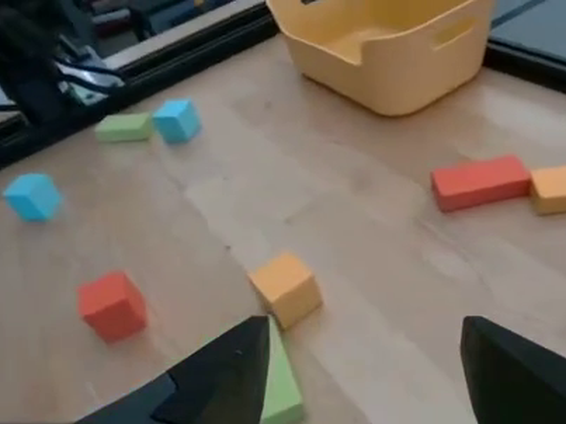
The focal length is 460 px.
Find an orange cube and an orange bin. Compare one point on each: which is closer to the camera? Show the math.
Orange cube: at (110, 296), depth ~ 28.4 cm
Orange bin: at (393, 51), depth ~ 34.5 cm
Depths: 28.4 < 34.5
Closer: orange cube
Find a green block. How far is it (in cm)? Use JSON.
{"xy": [121, 127], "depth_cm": 46.8}
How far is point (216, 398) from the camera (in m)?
0.070
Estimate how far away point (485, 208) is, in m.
0.311
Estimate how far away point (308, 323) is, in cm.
27.7
